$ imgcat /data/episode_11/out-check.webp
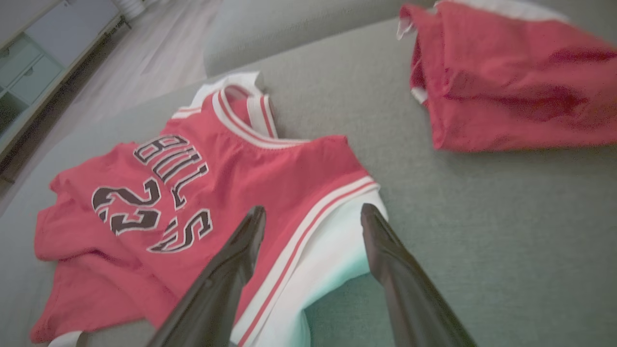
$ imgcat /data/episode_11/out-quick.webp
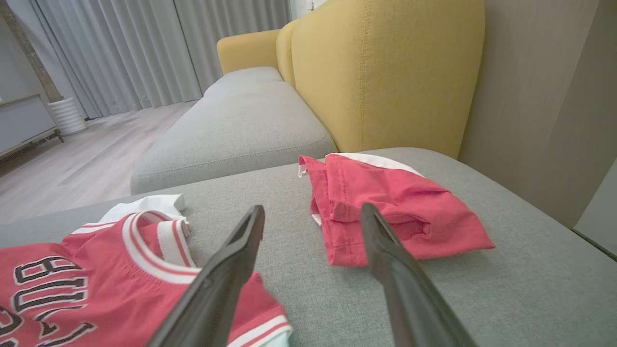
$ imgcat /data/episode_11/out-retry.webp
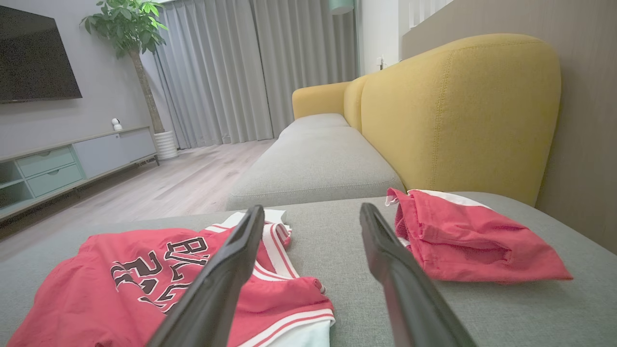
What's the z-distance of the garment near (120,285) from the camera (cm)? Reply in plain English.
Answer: Around 27.9cm.
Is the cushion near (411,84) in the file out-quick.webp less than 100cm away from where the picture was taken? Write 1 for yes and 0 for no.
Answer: 1
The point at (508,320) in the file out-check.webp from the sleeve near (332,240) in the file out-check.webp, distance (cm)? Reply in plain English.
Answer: That's roughly 12.0cm.
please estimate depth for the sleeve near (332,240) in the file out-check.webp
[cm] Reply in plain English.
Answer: Close to 17.3cm.
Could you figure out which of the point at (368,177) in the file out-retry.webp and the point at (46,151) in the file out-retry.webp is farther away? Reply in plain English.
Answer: Farther: the point at (46,151) in the file out-retry.webp
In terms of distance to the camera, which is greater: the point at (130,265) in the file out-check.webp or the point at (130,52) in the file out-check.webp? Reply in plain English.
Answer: The point at (130,52) in the file out-check.webp is deeper.
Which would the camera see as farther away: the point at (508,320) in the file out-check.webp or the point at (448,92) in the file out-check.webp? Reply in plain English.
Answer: Looks like the point at (448,92) in the file out-check.webp.
